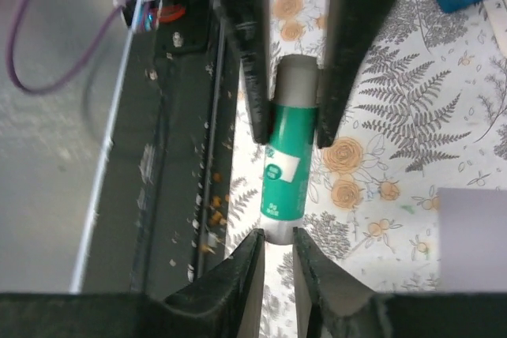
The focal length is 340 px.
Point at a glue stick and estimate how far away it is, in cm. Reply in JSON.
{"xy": [289, 148], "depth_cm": 13.1}
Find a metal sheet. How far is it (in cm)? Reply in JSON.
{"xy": [21, 141], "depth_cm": 43.1}
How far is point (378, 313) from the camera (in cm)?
3.3
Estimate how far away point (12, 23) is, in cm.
52.4
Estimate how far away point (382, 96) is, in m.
0.350
